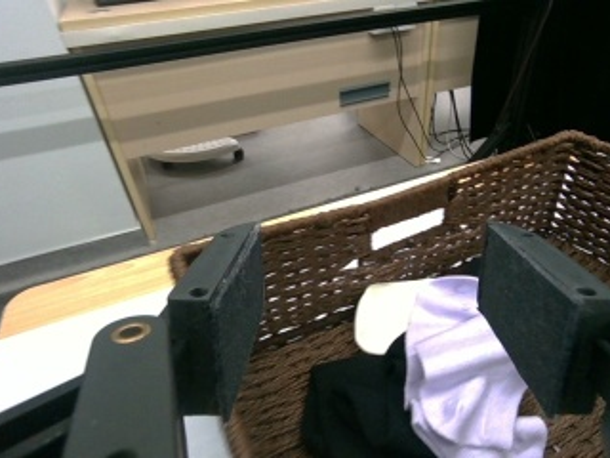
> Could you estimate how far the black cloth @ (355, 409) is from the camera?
0.28 metres
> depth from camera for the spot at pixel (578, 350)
0.07 metres
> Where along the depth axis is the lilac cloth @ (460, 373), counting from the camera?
0.25 metres
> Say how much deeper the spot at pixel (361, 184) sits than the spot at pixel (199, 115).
0.34 metres
